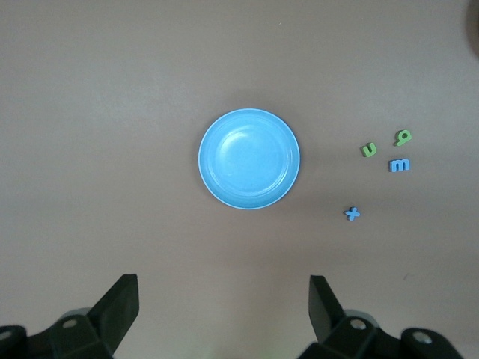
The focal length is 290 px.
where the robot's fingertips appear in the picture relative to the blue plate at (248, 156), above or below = below
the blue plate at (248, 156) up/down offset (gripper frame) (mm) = up 77
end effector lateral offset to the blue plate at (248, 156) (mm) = right 24
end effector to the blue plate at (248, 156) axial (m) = 0.434
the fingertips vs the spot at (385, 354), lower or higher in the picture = higher
